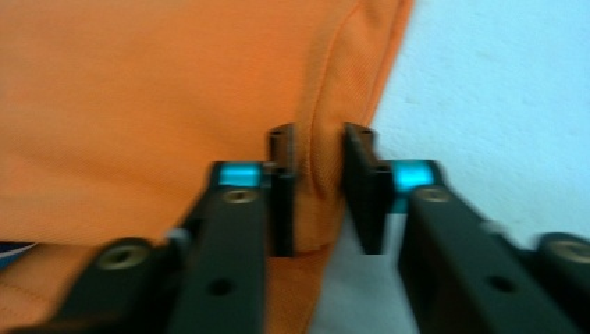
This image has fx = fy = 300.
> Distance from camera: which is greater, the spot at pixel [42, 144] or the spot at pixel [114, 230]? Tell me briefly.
Farther: the spot at pixel [42, 144]
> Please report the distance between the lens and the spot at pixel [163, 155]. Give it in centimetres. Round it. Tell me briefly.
The spot at pixel [163, 155] sits about 12 cm away.
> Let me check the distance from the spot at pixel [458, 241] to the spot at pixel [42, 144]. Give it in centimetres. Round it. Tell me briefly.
It comes to 15 cm.
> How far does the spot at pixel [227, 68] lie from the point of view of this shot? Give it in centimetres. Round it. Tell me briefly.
Its depth is about 13 cm.
